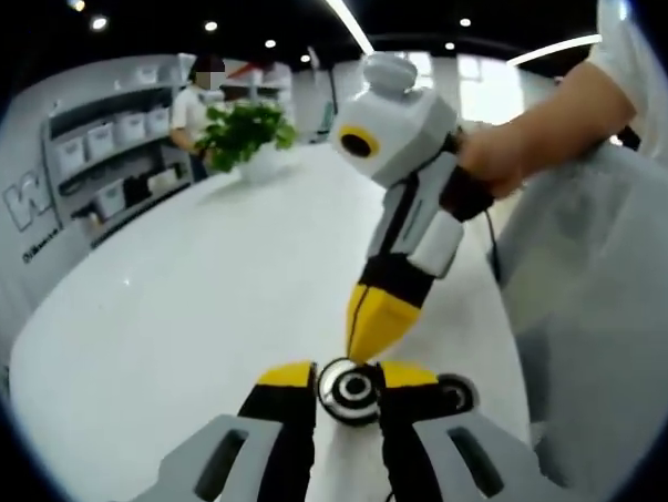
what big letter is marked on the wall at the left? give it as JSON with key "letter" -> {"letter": "W"}
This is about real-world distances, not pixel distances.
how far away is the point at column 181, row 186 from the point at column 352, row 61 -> roughly 165.5 inches
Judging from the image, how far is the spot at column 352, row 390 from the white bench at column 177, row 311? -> roughly 9.2 inches
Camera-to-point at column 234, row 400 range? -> roughly 5.7 inches
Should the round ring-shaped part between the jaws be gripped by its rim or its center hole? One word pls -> Rim
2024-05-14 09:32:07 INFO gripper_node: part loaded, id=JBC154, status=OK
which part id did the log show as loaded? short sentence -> The loaded part id was JBC154.
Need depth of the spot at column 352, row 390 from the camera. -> roughly 5.0 inches
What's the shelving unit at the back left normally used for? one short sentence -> It's used for storing bins and other items.
